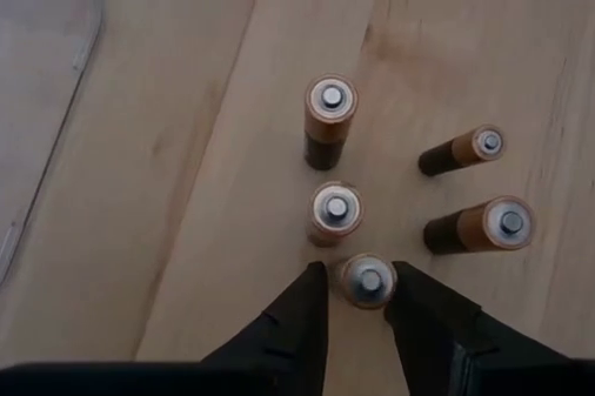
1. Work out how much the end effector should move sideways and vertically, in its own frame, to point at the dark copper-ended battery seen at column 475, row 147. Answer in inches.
1.3 right, then 1.5 up
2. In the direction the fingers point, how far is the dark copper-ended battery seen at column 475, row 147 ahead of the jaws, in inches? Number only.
0.3
